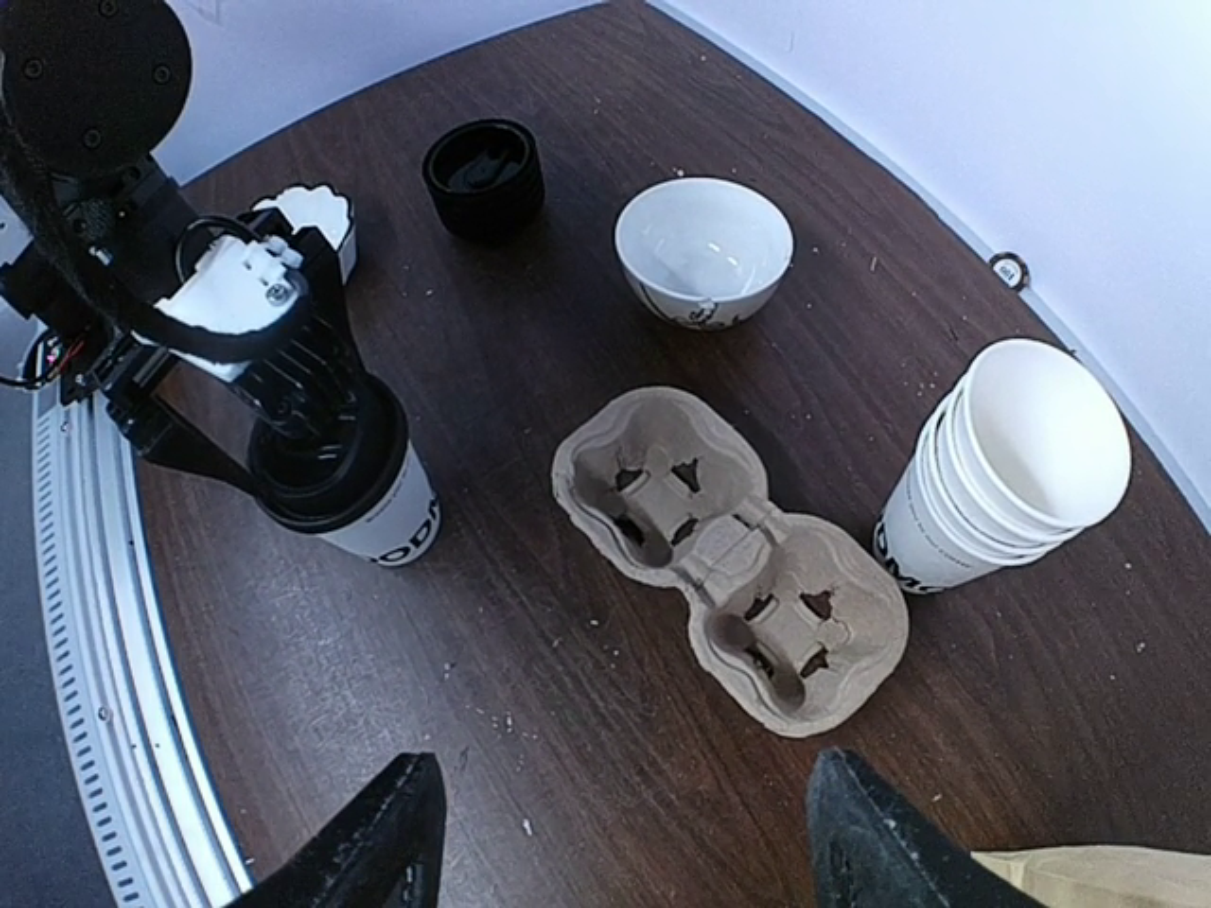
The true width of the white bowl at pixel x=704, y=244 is 11.3 centimetres.
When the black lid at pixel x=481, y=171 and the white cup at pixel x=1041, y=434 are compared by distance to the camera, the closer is the white cup.
